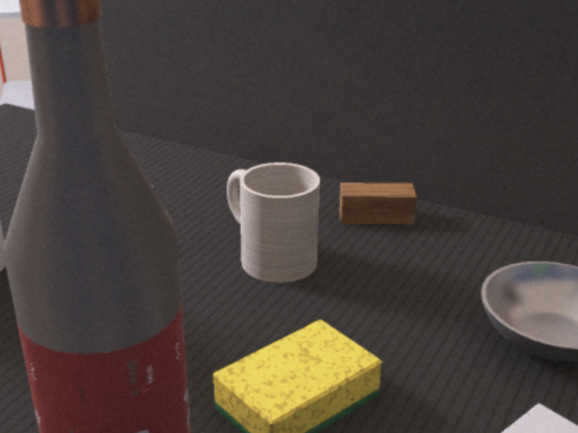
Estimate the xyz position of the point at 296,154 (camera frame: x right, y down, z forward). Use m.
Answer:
(0.010, -0.082, 1.058)

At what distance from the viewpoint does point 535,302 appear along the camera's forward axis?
62.9cm

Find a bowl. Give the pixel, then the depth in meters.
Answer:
(559, 310), 0.624 meters

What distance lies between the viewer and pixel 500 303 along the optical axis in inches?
24.29

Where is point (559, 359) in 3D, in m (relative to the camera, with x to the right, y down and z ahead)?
(0.188, 0.100, 0.554)

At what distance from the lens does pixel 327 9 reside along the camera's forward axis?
0.950 m

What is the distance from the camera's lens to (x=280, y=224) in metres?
0.636

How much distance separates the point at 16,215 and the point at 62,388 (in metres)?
0.080

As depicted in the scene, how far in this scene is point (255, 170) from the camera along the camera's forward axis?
0.673 metres

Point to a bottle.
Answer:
[98, 299]

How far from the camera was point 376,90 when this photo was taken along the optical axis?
0.964 meters

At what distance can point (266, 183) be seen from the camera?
2.249 feet

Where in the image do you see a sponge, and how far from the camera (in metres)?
(296, 387), 0.500 metres

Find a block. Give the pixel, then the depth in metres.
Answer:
[378,203], 0.741 metres

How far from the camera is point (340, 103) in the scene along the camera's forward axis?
0.995 meters
